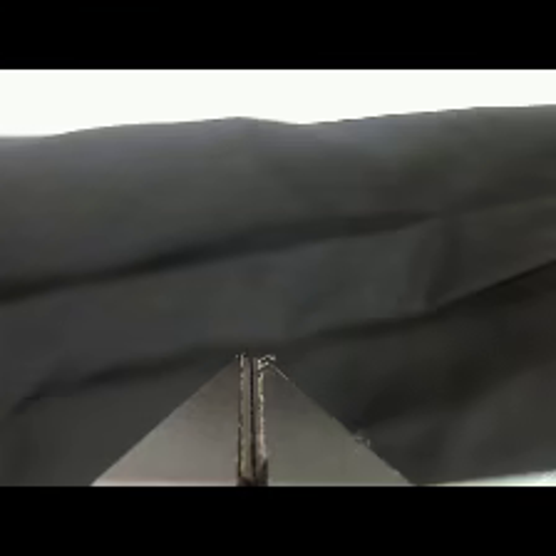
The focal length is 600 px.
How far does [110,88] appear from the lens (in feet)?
0.754

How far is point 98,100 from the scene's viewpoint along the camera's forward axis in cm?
22.8

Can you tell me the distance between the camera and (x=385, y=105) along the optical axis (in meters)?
0.302

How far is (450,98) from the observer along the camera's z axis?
1.065ft

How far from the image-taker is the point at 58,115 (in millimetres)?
222

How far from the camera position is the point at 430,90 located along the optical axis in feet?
1.039

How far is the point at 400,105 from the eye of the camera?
308 millimetres

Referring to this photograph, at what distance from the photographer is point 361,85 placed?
0.292m
